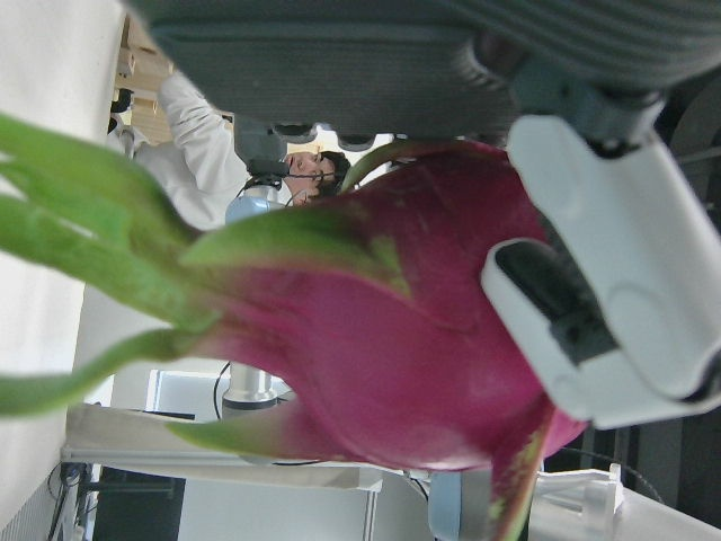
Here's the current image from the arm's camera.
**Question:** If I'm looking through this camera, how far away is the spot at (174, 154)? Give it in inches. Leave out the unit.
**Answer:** 59.0

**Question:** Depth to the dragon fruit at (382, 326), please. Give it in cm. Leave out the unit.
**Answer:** 11.6

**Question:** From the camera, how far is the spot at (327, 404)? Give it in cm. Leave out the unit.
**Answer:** 12.5

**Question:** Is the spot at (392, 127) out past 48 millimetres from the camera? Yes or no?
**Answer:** yes

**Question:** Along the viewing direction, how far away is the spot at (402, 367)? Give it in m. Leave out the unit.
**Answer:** 0.116

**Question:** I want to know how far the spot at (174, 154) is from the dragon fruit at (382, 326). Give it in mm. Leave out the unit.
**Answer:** 1524

